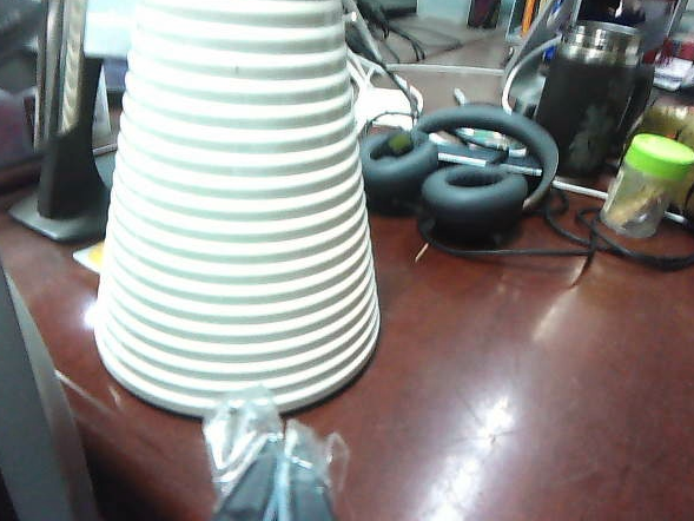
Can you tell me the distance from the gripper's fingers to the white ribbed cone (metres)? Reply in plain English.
It measures 0.157 meters.

